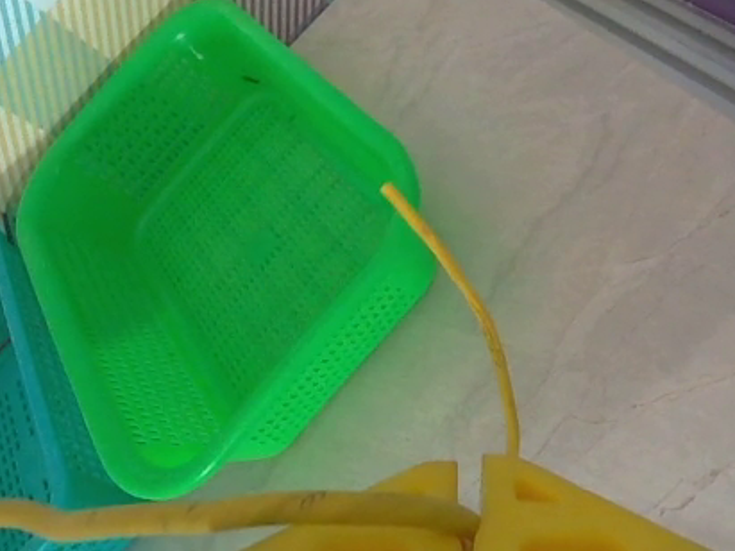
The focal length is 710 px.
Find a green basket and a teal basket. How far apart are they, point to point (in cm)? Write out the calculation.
Green basket: pixel (220, 258), depth ≈ 58.8 cm
Teal basket: pixel (13, 451), depth ≈ 61.2 cm
Gap in the image plane ≈ 25.7 cm
Depth gap = 61.2 − 58.8 = 2.4 cm
Distance = √(gap in the image plane² + depth gap²) = √(25.7² + 2.4²) = 25.8 cm
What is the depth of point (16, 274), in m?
0.56
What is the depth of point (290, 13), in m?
0.69
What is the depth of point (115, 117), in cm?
60.8
